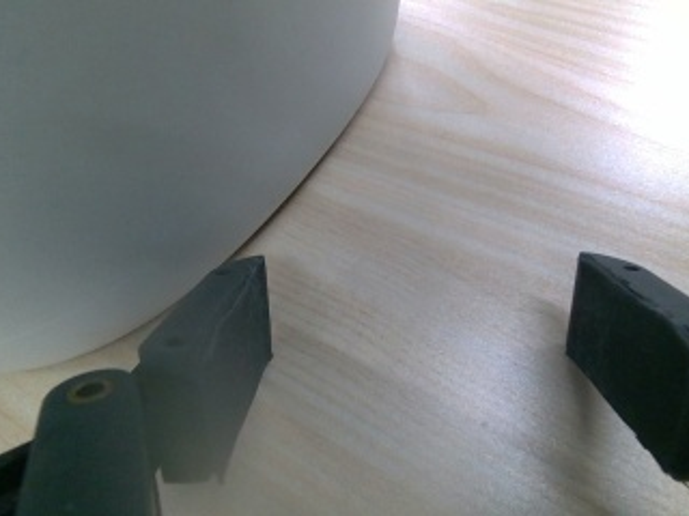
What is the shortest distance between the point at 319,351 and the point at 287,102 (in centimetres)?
6.4

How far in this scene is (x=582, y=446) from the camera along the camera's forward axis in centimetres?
9.6

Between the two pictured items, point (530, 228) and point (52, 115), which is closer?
point (52, 115)

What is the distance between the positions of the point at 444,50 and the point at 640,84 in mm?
66

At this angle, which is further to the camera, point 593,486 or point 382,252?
point 382,252

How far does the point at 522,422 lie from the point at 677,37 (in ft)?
0.496

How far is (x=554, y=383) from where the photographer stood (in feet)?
0.337

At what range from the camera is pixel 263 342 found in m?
0.101

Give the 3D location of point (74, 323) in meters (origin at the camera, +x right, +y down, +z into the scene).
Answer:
(-0.064, 0.016, 0.116)

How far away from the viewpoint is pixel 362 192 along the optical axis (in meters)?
0.133

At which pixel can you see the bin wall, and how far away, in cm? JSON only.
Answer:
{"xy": [117, 162], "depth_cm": 9.7}

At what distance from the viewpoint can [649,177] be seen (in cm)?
12.8

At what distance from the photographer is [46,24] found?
7.7 centimetres

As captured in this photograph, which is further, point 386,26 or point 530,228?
point 386,26

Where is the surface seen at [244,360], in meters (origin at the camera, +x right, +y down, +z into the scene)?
(-0.017, 0.018, 0.083)

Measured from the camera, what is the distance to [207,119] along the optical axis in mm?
107

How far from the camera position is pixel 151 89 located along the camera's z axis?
95 mm

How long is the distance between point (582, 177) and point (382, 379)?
0.270ft
